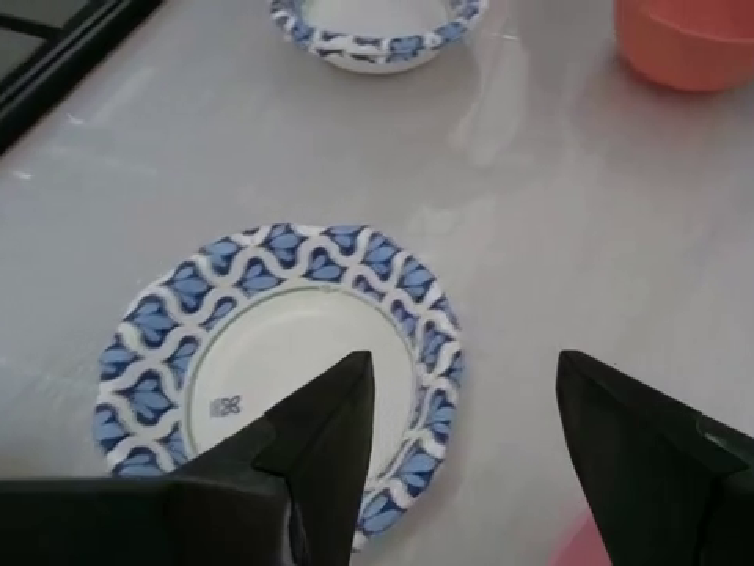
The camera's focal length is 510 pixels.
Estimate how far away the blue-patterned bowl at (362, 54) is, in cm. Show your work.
Actual size ≈ 15.2 cm
Edges: (285, 36), (464, 36)
Apparent size = 464 - 285 = 179 px
Distance from the camera = focal length × actual size / apparent size = 510 × 15.2 / 179 = 43.3 cm
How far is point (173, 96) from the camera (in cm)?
44.6
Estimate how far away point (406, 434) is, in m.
0.29
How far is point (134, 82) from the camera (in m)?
0.45
